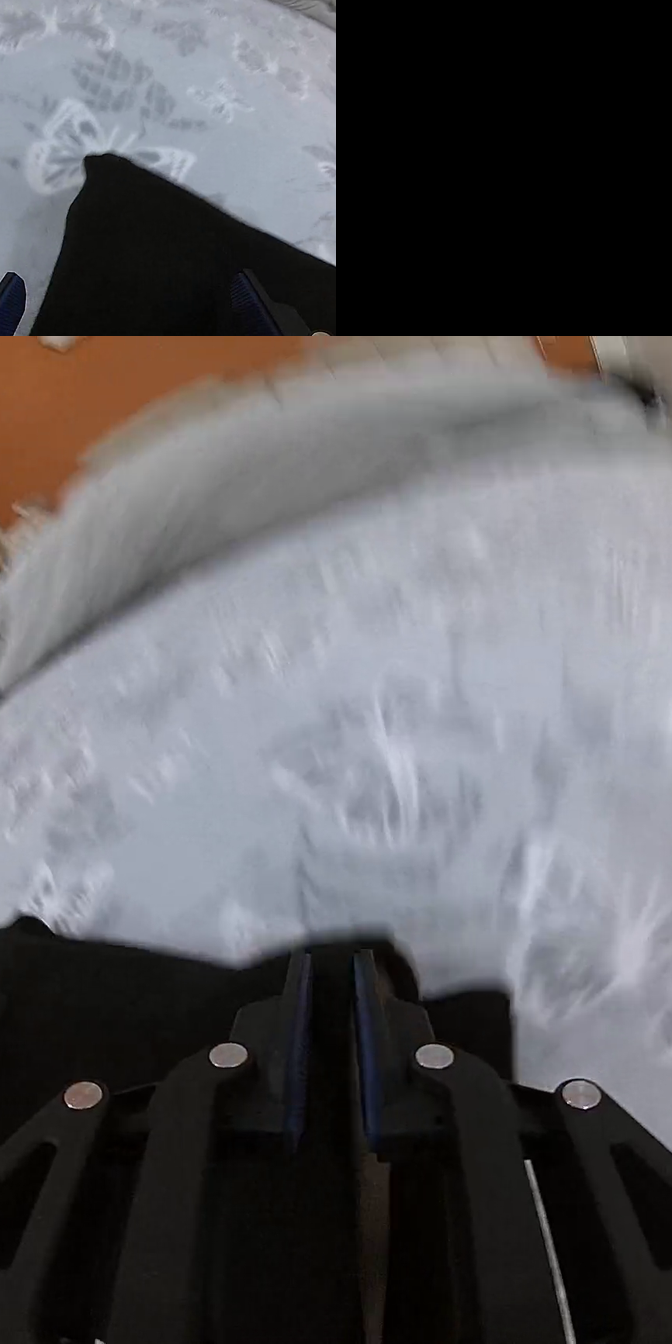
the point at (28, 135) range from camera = 8.1 in
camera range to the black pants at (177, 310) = 6.0 in
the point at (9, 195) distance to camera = 6.8 in
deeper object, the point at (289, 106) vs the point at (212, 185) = the point at (289, 106)
